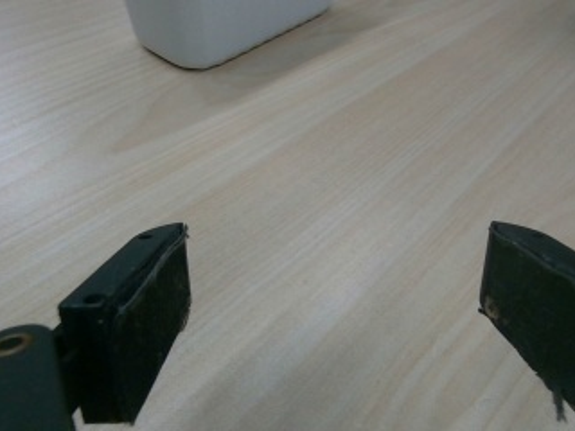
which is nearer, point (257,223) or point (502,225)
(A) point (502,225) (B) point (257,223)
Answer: (A)
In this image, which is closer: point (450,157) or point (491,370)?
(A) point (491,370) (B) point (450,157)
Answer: (A)
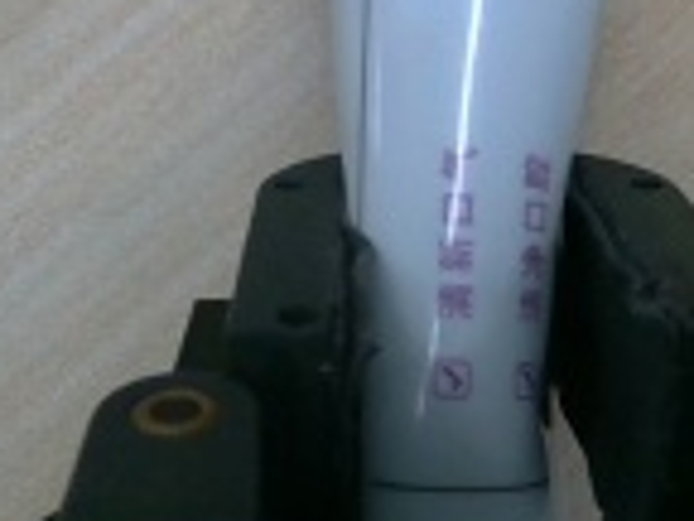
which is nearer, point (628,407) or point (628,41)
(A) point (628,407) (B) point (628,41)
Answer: (A)
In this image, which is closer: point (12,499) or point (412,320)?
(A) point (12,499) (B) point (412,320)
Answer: (B)
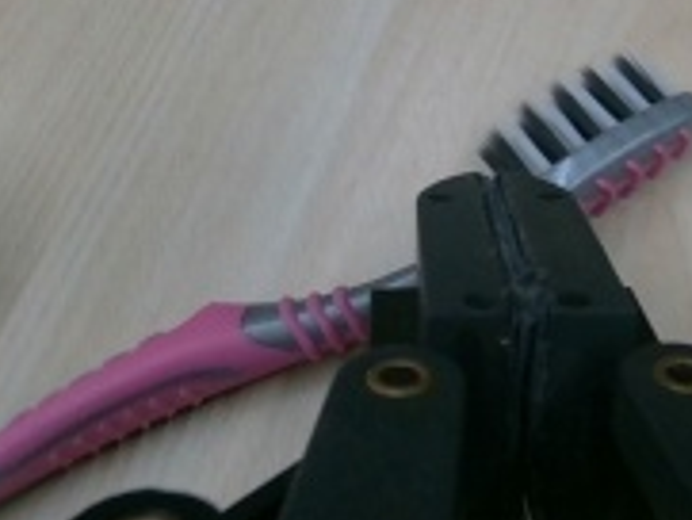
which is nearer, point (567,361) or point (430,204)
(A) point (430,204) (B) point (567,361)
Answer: (B)
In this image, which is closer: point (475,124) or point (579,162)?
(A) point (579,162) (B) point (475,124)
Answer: (A)
